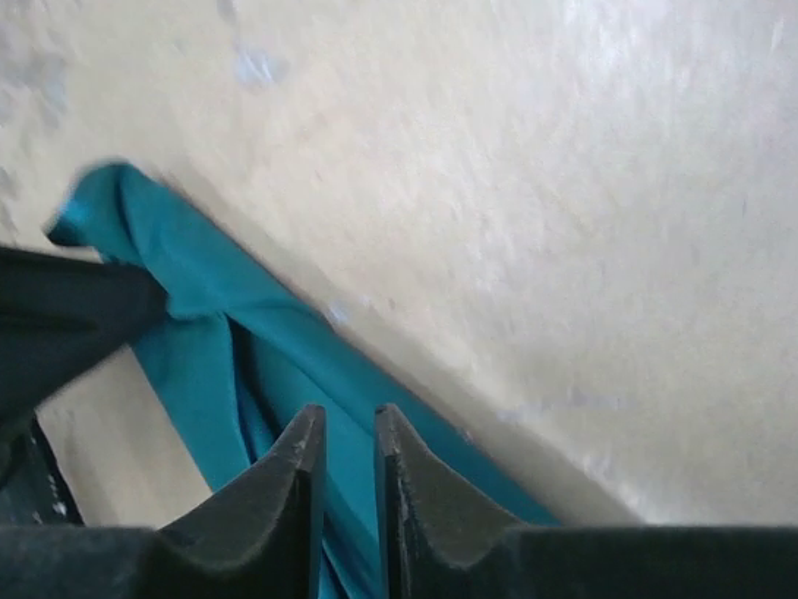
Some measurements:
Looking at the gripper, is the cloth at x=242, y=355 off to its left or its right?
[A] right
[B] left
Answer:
[B] left
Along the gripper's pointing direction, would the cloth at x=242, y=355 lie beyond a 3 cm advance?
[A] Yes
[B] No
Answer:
[A] Yes
